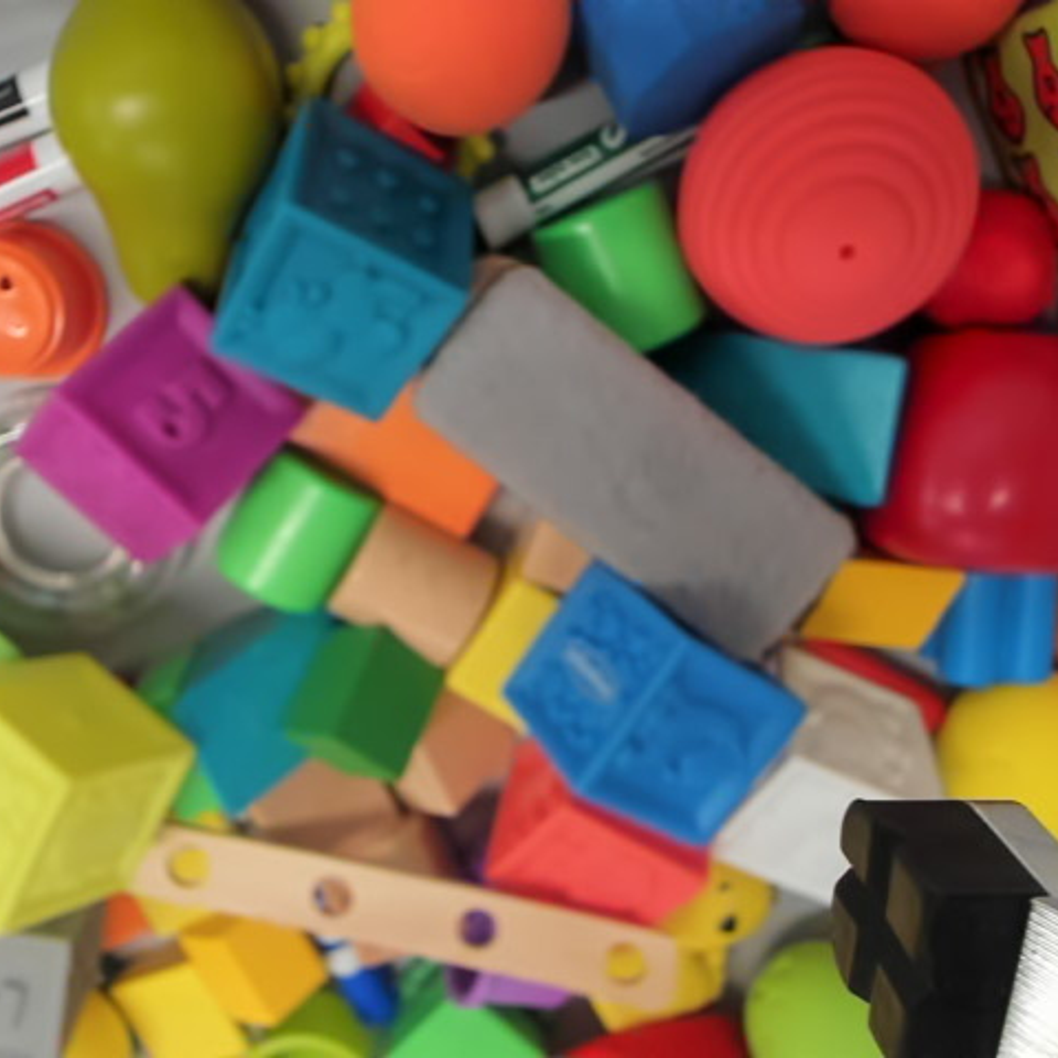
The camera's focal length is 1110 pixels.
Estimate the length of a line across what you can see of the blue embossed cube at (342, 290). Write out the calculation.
Physical size ~ 7.5 cm
Edges: (295, 388), (410, 152)
Apparent size = sqrt((410 - 295)**2 + (388 - 152)**2) = 263 px
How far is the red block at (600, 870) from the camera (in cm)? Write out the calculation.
Physical size ~ 6.5 cm
Edges: (502, 807), (668, 914)
Apparent size = sqrt((668 - 502)**2 + (914 - 807)**2) = 197 px
Depth = focal length * physical size / apparent size = 1110 * 6.5 / 197 = 36.6 cm
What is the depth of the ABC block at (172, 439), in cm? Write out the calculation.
Physical size ~ 5.3 cm
Edges: (91, 361), (230, 496)
Apparent size = sqrt((230 - 91)**2 + (496 - 361)**2) = 194 px
Depth = focal length * physical size / apparent size = 1110 * 5.3 / 194 = 30.3 cm
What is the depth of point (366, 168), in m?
0.303
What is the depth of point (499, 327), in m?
0.298
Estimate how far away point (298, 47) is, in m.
0.337
